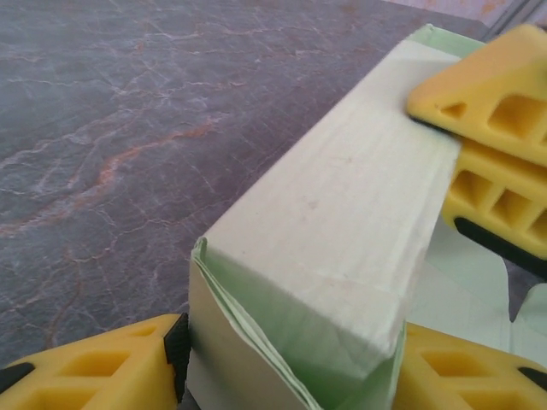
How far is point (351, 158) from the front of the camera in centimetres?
9.1

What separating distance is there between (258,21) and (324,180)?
29.9cm

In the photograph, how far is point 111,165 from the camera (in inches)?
7.14

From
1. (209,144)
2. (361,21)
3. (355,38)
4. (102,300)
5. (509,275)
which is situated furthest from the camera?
(361,21)

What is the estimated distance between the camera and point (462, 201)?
4.14 inches

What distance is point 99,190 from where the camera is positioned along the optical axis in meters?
0.171

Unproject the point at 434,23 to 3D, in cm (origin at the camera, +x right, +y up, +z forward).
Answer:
(25.2, 27.8, 50.8)

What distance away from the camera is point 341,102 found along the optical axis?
0.355 feet

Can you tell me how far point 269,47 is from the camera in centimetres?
30.6

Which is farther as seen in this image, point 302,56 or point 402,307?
point 302,56

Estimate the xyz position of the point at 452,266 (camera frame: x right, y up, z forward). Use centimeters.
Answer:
(12.6, -4.2, 22.9)

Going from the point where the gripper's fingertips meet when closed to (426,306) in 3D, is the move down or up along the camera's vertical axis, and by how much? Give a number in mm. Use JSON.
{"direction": "down", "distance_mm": 27}

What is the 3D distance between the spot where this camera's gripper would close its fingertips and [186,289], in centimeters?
7.5

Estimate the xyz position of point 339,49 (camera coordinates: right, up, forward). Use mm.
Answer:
(74, 164, 351)

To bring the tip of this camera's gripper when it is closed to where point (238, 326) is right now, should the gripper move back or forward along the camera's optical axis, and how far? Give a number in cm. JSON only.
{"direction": "back", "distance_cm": 2.4}

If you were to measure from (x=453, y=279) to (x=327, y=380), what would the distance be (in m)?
0.194

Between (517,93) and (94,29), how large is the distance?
0.264 metres

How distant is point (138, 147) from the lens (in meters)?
0.194

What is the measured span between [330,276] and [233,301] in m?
0.021

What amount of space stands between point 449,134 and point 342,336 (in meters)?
0.074

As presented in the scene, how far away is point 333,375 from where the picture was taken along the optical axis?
0.213ft

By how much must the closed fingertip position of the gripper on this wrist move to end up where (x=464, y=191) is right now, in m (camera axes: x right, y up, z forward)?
(0.062, 0.039, 0.014)

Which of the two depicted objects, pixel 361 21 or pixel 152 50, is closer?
pixel 152 50

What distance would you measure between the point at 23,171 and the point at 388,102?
16.9 centimetres

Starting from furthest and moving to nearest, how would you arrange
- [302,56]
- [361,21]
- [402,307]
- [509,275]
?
[361,21] > [302,56] > [509,275] > [402,307]

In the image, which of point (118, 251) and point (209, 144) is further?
point (209, 144)

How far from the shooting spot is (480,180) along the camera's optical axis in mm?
103
